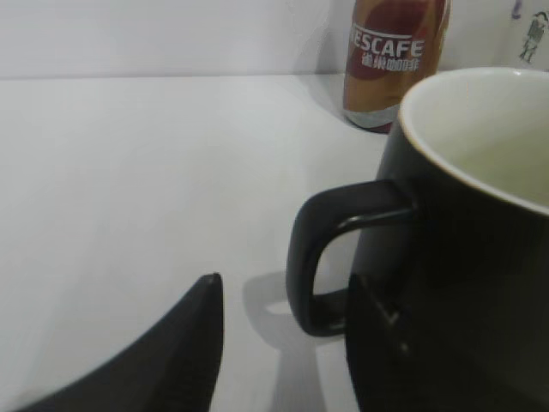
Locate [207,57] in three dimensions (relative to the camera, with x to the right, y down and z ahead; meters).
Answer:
(-0.054, -0.107, 0.339)

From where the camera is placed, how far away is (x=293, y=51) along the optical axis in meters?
0.34

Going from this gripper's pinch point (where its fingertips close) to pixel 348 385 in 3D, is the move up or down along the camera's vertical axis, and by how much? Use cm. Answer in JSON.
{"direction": "down", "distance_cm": 3.3}

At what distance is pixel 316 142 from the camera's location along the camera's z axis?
266 millimetres

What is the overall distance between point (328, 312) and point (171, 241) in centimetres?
8.9

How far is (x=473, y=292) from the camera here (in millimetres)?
101

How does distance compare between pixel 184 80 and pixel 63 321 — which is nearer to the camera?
pixel 63 321

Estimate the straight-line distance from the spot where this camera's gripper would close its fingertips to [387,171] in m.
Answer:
0.05

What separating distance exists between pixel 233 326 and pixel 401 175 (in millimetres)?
87

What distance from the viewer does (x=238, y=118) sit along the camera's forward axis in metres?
0.29

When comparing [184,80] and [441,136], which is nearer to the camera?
[441,136]

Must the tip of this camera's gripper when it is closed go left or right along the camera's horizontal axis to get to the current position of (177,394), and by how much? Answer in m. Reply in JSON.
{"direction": "left", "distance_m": 0.019}

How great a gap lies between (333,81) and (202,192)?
0.547ft

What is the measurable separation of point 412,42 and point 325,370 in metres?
0.18

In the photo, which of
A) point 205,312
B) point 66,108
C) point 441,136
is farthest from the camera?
point 66,108

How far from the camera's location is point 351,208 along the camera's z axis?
11.1cm

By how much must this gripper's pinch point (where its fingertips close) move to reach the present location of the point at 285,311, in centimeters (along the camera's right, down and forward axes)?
(0.2, 1.5, 4.5)

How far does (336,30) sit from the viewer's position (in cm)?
33.3

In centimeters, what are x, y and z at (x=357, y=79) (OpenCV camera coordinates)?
(5.1, -6.9, 26.2)

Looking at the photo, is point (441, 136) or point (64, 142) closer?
point (441, 136)

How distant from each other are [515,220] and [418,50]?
0.581 feet

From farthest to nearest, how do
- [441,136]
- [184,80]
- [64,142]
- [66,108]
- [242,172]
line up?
[184,80] → [66,108] → [64,142] → [242,172] → [441,136]

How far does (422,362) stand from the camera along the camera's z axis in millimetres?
75

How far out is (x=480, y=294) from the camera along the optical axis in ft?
0.33

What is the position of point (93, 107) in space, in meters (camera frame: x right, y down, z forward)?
(-0.128, -0.059, 0.299)

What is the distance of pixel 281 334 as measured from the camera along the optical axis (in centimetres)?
15.7
